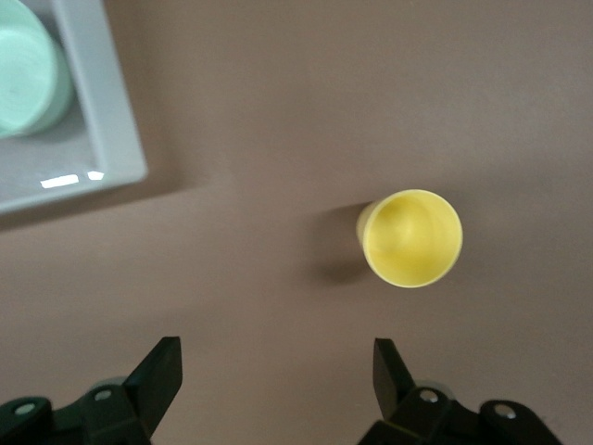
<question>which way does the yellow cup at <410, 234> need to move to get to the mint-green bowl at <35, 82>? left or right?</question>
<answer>left</answer>
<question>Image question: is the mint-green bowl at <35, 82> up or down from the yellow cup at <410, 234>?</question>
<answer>up</answer>
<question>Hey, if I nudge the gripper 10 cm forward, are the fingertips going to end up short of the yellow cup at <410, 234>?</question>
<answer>yes</answer>
